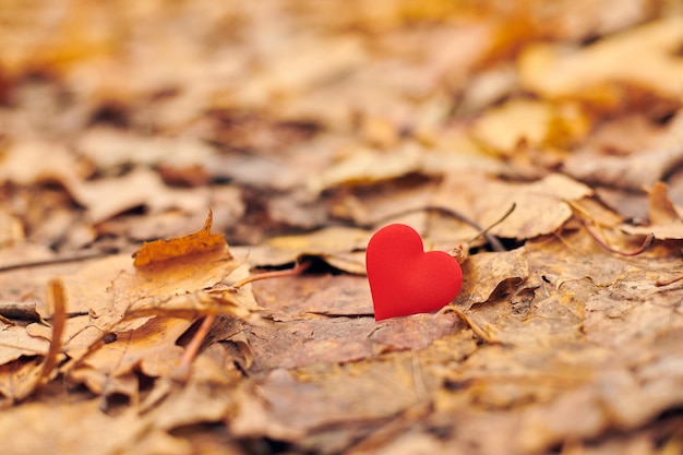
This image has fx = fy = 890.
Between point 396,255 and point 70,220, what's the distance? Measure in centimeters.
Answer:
20.2 centimeters.
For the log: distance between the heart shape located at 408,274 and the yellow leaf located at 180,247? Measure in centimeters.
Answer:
8.2 centimeters.
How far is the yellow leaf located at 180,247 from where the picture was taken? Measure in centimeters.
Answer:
31.4 centimeters.
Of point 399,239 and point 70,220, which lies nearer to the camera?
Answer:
Point 399,239.
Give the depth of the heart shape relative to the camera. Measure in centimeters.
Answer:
29.7 centimeters.
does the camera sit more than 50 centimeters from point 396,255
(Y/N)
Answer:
N.
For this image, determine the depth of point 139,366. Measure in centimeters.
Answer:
27.9 centimeters.
